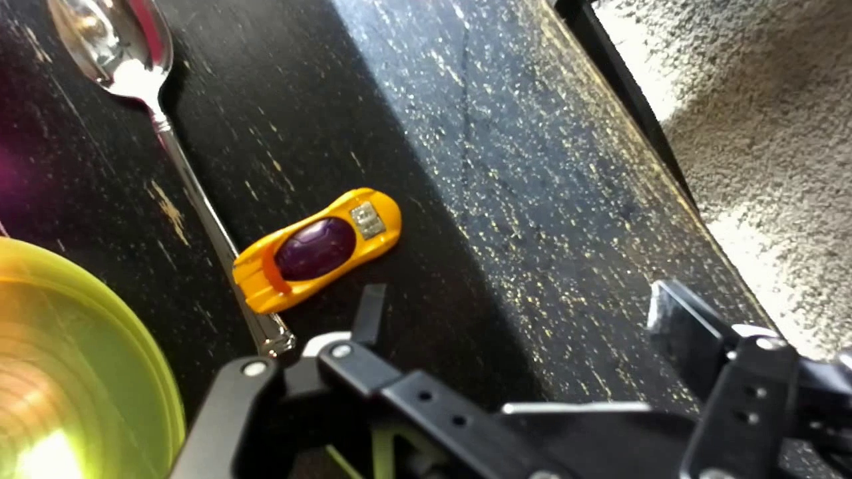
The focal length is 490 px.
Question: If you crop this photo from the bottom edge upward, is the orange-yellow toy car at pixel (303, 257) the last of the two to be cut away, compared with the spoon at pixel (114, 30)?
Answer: no

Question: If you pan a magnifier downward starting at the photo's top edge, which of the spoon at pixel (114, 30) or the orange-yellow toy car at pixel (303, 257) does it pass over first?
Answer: the spoon

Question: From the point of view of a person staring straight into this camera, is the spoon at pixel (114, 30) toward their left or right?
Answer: right

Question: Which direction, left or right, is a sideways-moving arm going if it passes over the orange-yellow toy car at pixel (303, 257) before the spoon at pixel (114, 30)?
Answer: left

